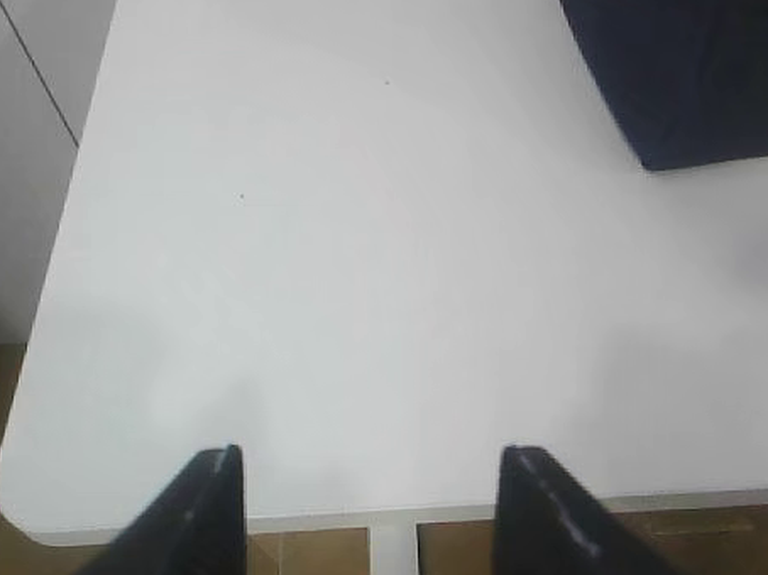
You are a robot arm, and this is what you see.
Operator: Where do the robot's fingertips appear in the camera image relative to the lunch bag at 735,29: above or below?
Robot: below
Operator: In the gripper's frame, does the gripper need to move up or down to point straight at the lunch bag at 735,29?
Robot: up
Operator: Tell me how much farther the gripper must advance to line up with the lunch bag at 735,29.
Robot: 23.3 cm
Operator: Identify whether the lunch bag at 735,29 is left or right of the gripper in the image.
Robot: right
